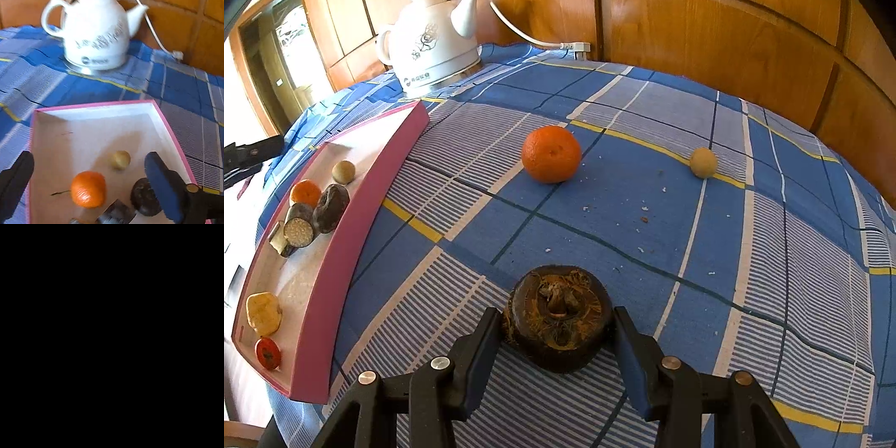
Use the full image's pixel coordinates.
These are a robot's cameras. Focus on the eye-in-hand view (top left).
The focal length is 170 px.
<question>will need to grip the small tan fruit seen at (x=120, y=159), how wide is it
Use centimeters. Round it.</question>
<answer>About 3 cm.</answer>
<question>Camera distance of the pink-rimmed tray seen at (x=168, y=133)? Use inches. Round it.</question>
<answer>Roughly 8 in.</answer>
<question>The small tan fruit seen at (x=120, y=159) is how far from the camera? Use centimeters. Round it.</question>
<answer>Roughly 20 cm.</answer>
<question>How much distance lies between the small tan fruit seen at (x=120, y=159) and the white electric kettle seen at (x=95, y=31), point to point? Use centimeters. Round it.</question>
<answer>Roughly 23 cm in a straight line.</answer>
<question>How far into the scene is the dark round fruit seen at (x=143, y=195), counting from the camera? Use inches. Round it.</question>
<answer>Maybe 6 in.</answer>
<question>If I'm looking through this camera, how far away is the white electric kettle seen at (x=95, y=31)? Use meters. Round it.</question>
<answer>The depth is 0.30 m.</answer>
